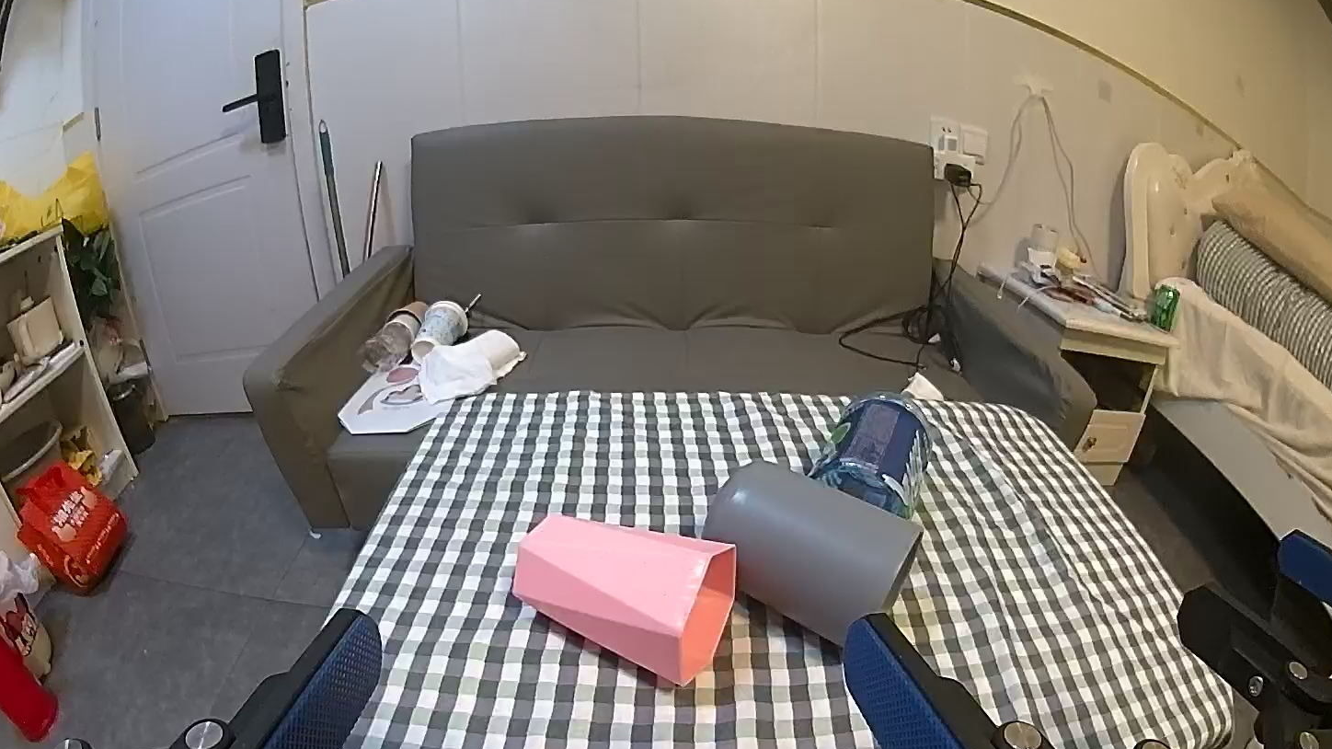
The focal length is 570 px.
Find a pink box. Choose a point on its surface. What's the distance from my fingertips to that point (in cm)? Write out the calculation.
Where the fingertips would meet: at (609, 603), depth ≈ 13.1 cm
Pink box: at (649, 595), depth ≈ 23.0 cm
Forward = object depth - fingertip depth = 23.0 - 13.1 = 9.9 cm
Right of the fingertips ≈ 1.6 cm
Down from the fingertips ≈ 2.3 cm
Total distance = √(forward² + right² + down²) = √(9.9² + 1.6² + 2.3²) = 10.3 cm
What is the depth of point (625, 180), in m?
1.061
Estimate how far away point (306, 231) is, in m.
1.229
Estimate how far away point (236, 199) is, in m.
1.169
